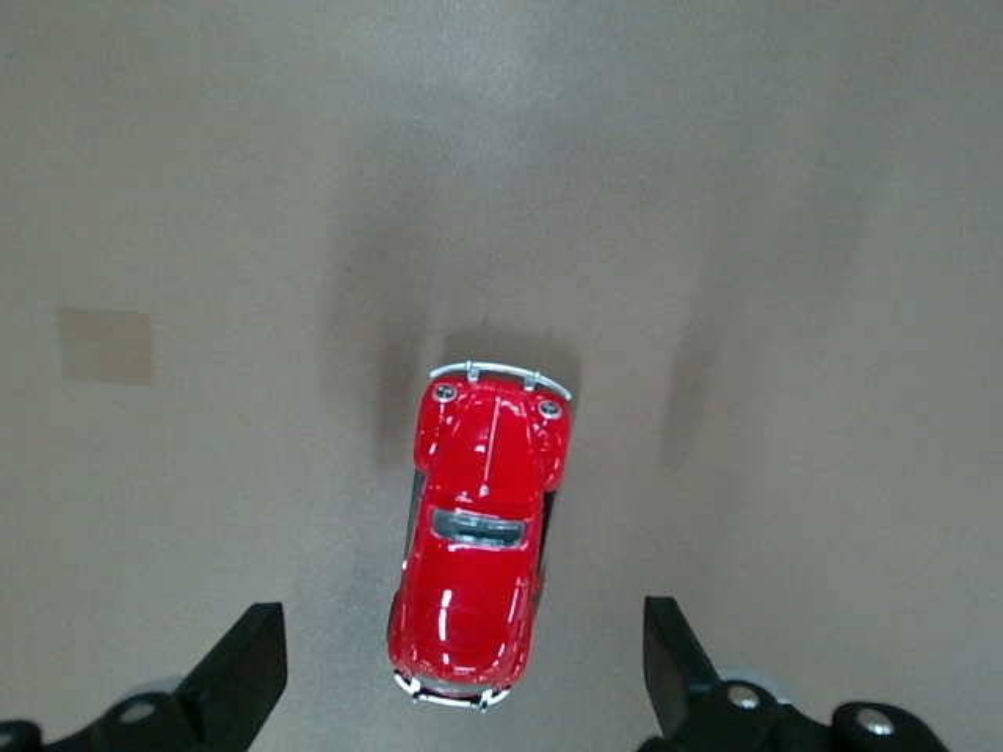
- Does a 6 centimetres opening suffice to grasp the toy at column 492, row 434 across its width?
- Yep
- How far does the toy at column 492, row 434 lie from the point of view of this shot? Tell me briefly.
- In this image, the depth of the toy at column 492, row 434 is roughly 17.4 centimetres.
